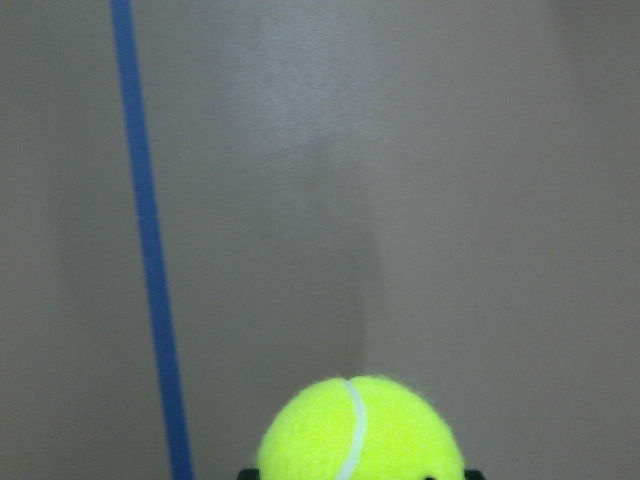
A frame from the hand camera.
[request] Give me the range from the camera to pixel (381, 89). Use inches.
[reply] ~9.7 inches
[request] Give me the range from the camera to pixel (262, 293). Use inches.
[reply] ~8.9 inches
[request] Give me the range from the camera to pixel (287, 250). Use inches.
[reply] ~9.1 inches
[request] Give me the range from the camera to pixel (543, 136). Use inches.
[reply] ~9.9 inches
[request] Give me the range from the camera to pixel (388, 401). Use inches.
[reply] ~5.7 inches
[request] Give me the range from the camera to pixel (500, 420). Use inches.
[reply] ~9.0 inches
